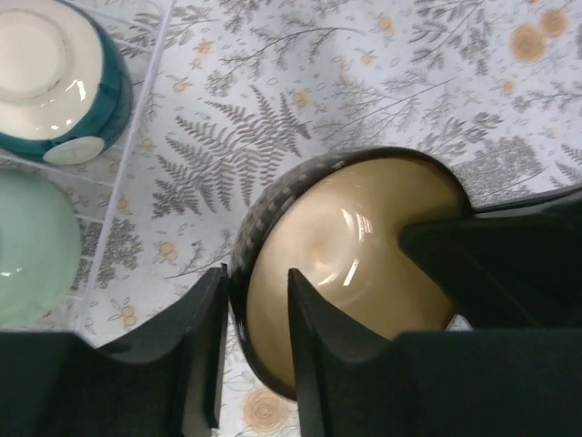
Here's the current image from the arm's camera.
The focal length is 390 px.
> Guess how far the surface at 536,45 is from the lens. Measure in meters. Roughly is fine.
The camera is 0.42 m from the surface at 536,45.
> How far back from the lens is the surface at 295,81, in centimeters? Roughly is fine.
It's roughly 36 cm from the lens.
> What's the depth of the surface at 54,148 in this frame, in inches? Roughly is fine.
Roughly 10 in.
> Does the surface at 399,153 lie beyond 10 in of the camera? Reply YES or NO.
NO
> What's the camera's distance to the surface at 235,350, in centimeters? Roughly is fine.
It's about 33 cm away.
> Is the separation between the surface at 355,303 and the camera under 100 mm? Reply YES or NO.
NO
